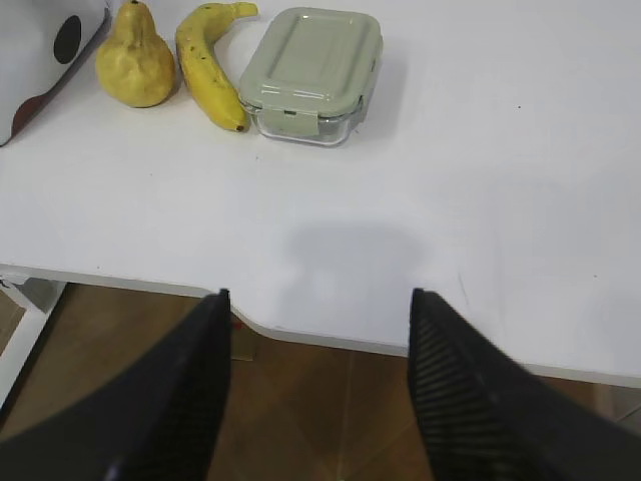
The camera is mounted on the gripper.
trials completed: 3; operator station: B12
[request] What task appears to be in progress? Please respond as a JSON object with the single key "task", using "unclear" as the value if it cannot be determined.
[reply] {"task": "unclear"}
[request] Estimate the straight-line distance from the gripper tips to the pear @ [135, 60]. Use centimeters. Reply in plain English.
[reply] Something like 39 centimeters.
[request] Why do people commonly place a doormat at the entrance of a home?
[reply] A doormat allows people to wipe dirt and moisture from their shoes before they enter.
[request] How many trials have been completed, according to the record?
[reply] 3 trials
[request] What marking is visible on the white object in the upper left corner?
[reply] A black oval
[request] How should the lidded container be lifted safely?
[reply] By its base, held level
